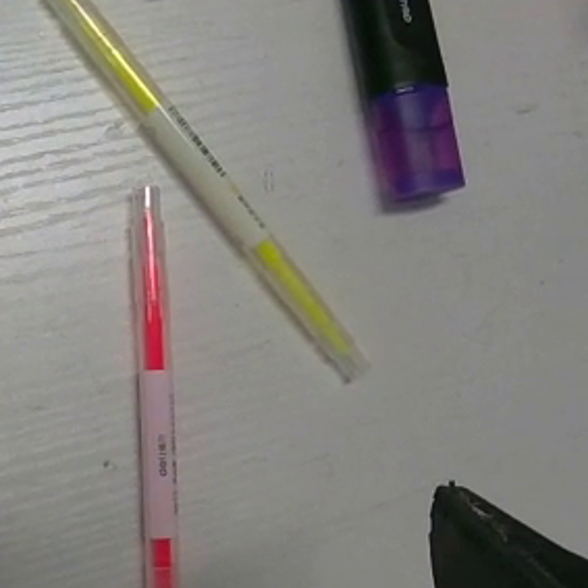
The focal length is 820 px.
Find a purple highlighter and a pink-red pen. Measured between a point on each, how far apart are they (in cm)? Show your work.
Purple highlighter: pixel (402, 50), depth ~ 24.7 cm
Pink-red pen: pixel (154, 445), depth ~ 23.6 cm
Offset across the image ~ 14.1 cm
Depth offset = 24.7 - 23.6 = 1.1 cm
Distance = sqrt(offset across the image**2 + depth offset**2) = sqrt(14.1**2 + 1.1**2) = 14.1 cm
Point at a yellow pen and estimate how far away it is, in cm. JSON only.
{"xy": [204, 175], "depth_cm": 23.8}
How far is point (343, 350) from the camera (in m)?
0.26
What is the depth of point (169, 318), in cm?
23.8
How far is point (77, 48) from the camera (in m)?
0.23
